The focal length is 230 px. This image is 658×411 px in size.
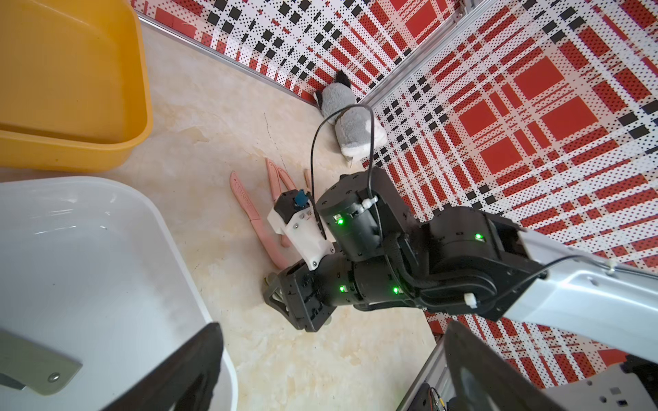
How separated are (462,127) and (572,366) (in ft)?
1.920

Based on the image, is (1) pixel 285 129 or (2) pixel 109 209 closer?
(2) pixel 109 209

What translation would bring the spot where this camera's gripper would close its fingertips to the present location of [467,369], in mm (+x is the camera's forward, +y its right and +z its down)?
(-17, 46, 3)

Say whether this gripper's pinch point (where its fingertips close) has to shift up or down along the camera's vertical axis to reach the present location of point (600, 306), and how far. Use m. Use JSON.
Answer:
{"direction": "down", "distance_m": 0.022}

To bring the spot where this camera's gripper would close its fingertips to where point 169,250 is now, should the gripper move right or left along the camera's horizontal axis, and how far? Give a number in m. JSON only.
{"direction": "left", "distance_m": 0.155}

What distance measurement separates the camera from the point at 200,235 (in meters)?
0.307

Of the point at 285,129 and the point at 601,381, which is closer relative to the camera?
the point at 601,381

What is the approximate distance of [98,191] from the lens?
0.680 ft

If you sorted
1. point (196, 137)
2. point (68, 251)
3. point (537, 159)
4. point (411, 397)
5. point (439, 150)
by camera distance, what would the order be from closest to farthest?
point (68, 251)
point (196, 137)
point (411, 397)
point (537, 159)
point (439, 150)

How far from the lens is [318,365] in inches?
13.68

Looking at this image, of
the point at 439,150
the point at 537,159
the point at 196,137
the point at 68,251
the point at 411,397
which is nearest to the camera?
the point at 68,251

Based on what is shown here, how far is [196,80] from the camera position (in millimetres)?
414

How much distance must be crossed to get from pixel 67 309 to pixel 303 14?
0.610 m

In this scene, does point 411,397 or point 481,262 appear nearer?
point 481,262

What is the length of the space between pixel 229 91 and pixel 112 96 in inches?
7.80

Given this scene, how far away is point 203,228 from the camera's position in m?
0.312

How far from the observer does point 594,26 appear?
1.634ft

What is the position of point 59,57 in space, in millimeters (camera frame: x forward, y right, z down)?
(273, -324, -161)

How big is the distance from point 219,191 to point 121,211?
0.132 metres

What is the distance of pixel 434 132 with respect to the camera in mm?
703

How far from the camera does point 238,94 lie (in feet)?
1.567

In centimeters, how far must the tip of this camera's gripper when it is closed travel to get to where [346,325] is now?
36.4

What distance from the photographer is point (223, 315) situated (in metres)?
0.285

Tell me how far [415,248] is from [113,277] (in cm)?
29.1

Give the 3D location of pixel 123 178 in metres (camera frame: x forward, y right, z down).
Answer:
(0.270, -0.245, -0.026)

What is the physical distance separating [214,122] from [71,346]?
324 mm

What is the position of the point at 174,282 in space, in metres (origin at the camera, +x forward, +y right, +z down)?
(0.226, -0.155, 0.073)
